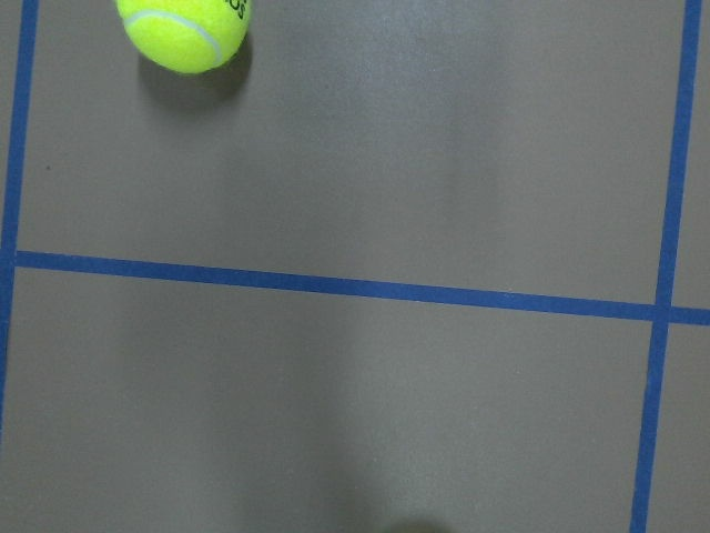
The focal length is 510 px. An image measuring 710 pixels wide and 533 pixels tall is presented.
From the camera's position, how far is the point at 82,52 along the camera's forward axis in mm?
314

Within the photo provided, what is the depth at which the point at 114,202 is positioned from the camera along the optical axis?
316 millimetres

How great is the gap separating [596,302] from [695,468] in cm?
12.1

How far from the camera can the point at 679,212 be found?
1.026 feet

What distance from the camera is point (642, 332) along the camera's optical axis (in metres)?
0.315

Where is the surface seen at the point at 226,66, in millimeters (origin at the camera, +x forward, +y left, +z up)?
(313, 79, 121)

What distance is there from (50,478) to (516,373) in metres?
0.300

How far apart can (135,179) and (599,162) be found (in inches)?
11.21

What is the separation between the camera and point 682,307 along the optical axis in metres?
0.314

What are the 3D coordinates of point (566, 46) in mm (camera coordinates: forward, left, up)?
(310, -128, 133)

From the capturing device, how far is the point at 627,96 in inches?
12.24

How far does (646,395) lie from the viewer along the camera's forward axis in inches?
12.46

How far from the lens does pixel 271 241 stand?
0.316 meters

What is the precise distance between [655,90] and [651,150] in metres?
0.036

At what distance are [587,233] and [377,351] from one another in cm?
14.8

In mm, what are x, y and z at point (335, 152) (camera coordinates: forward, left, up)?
(314, 12, 69)

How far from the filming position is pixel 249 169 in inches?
12.40

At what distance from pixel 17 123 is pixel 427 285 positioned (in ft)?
0.896
